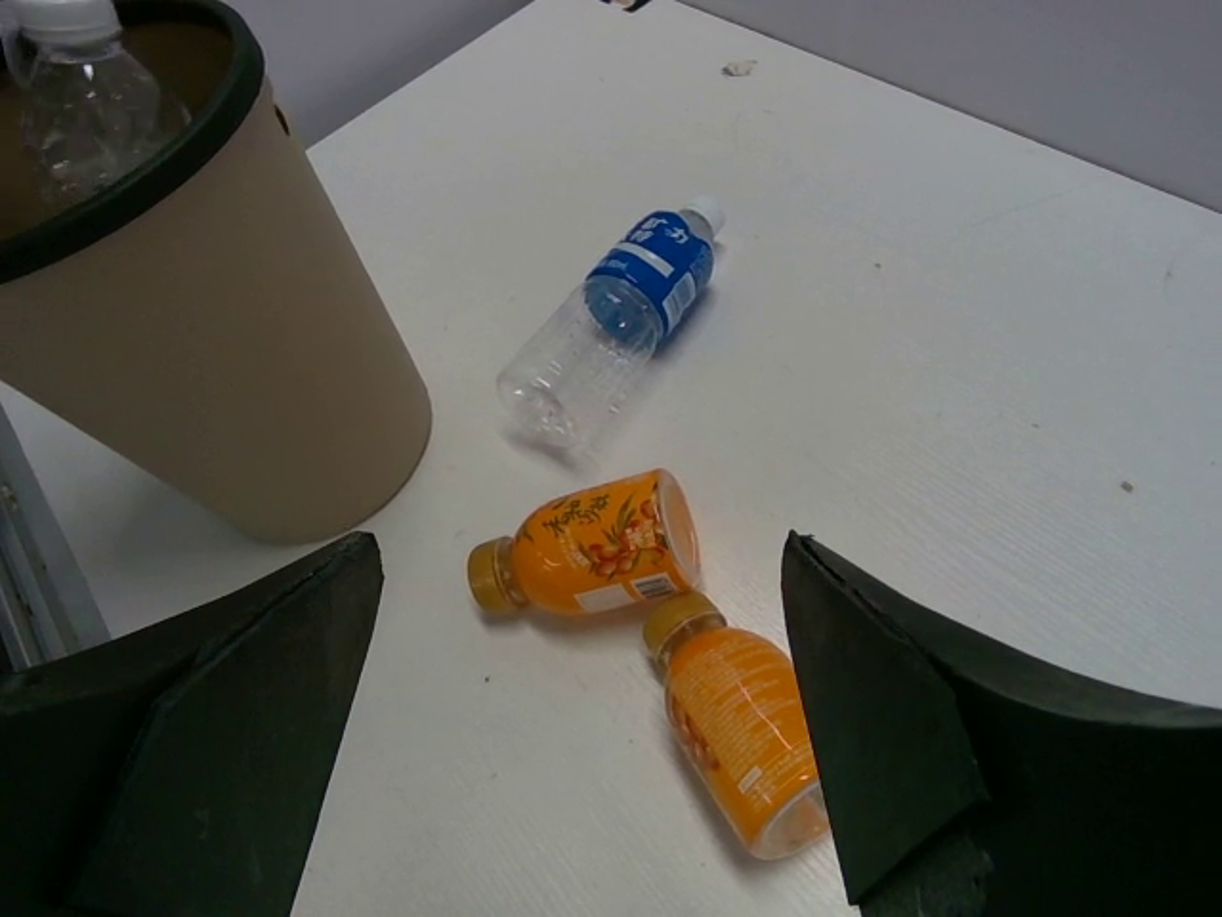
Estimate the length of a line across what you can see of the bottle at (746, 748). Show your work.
True size ~ 12.1 cm
Opposite edges: (700, 595), (780, 856)
Size in the image = sqrt((780 - 700)**2 + (856 - 595)**2) = 273 px
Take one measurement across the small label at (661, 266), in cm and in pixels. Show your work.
True size ~ 5.9 cm
Opposite edges: (625, 239), (698, 294)
Size in the image = sqrt((698 - 625)**2 + (294 - 239)**2) = 91 px
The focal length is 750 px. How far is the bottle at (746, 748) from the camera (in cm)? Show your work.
Depth = focal length * true size / size in the image = 750 * 12.1 / 273 = 33.2 cm
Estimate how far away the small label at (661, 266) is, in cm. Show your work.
Depth = focal length * true size / size in the image = 750 * 5.9 / 91 = 48.6 cm
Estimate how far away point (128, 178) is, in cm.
26.9
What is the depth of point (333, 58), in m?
0.718
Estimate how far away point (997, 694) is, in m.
0.073
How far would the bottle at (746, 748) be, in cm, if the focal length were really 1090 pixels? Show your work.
Depth = focal length * true size / size in the image = 1090 * 12.1 / 273 = 48.3 cm
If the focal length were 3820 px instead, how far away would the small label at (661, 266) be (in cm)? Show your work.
Depth = focal length * true size / size in the image = 3820 * 5.9 / 91 = 247.7 cm
